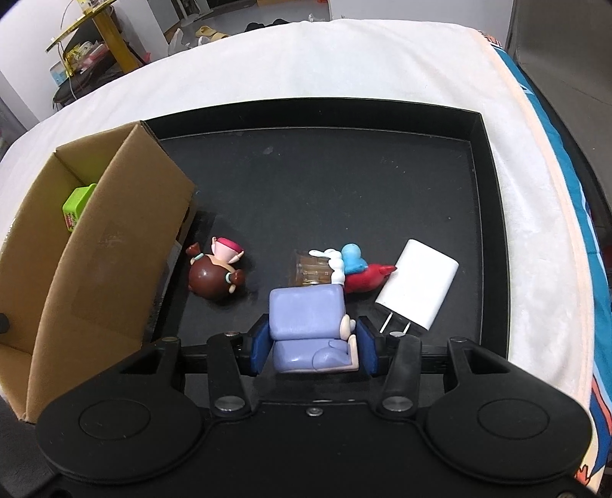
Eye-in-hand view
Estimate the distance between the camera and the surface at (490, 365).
7.0 centimeters
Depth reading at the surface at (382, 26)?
36.9 centimeters
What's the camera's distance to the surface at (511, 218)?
18.3 centimeters
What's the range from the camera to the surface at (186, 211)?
21.7 centimeters
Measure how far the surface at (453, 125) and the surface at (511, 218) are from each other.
10.0 centimeters
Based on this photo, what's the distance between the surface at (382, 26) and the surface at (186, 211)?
44.9 centimeters
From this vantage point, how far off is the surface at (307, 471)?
3.9 centimeters
